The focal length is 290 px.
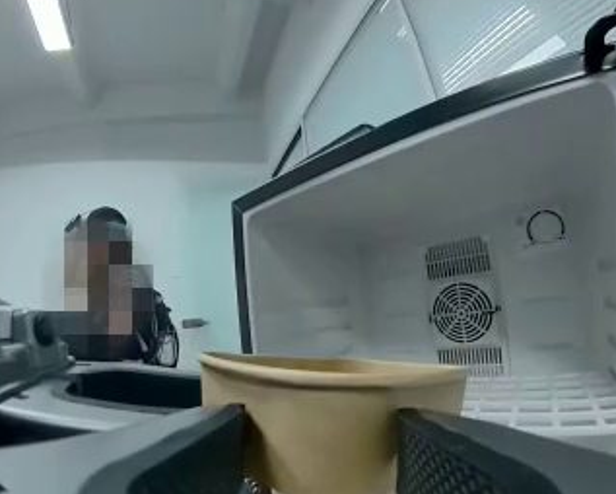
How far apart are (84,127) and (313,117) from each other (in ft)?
7.38

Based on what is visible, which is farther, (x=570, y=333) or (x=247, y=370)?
(x=570, y=333)

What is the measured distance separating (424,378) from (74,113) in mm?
3535

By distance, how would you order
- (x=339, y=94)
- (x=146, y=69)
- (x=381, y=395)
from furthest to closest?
1. (x=146, y=69)
2. (x=339, y=94)
3. (x=381, y=395)

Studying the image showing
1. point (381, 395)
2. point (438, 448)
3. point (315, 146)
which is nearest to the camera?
point (438, 448)

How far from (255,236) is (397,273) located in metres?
0.22

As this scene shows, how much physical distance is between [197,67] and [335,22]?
1.75 m

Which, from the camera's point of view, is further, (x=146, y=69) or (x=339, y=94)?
(x=146, y=69)

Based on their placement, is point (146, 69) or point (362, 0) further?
point (146, 69)

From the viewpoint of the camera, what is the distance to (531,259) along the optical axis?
1.018 ft

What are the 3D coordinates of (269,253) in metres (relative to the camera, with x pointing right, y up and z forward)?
(-0.049, -0.008, 0.365)

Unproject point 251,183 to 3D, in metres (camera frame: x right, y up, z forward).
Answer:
(-0.549, 0.617, 2.823)

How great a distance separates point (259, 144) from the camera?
9.674 feet

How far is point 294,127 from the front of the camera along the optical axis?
7.110 ft

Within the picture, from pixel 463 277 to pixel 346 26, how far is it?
1619 mm

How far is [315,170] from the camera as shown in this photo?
0.922 ft

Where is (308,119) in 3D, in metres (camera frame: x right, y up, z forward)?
(-0.006, 0.895, 1.989)

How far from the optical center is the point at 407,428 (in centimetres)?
7.8

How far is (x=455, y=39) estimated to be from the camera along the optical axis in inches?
31.56

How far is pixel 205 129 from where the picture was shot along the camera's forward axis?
279.4 cm

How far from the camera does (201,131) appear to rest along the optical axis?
9.119 ft

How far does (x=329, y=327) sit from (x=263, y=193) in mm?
217

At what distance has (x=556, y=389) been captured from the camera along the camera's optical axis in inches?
8.84
